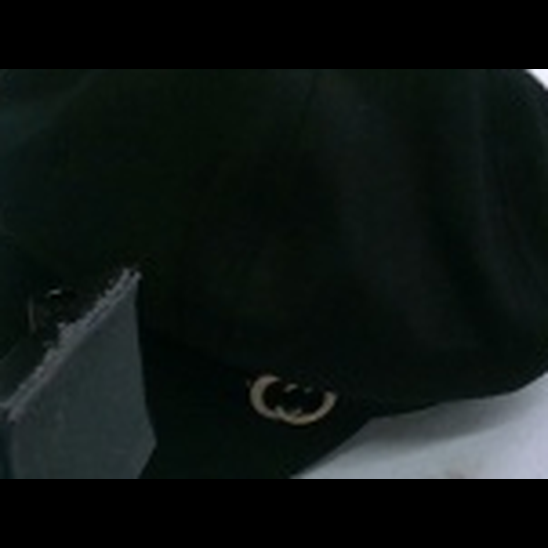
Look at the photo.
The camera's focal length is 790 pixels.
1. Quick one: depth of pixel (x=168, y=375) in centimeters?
25.7 centimetres.
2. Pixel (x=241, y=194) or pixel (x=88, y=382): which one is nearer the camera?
Pixel (x=88, y=382).
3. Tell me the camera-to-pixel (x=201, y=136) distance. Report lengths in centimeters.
21.3 centimetres.
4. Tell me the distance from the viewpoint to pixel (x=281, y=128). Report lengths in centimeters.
20.5 centimetres.
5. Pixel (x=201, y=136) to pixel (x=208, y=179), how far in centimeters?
1.2 centimetres.
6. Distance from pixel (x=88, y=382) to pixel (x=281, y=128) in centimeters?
12.9 centimetres.
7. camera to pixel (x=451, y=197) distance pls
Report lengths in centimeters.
21.0 centimetres.
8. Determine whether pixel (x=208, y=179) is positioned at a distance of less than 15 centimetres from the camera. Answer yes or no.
No.
